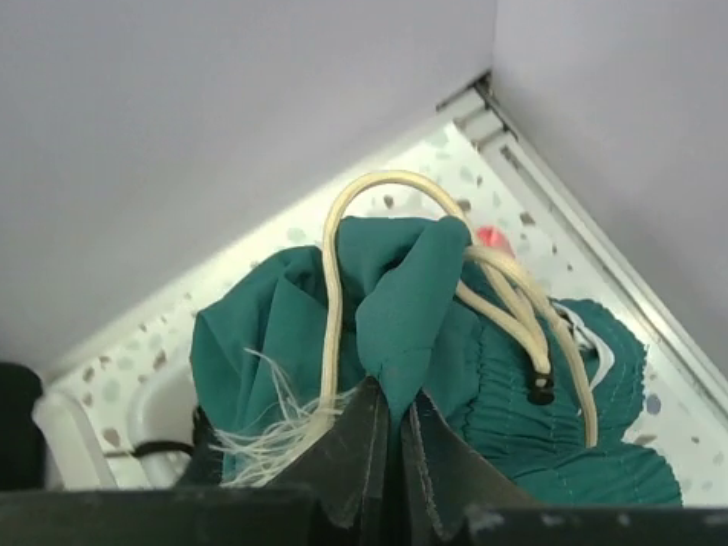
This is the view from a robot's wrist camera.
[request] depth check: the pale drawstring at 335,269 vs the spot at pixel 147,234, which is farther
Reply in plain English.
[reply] The spot at pixel 147,234 is farther.
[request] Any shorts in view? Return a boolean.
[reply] true
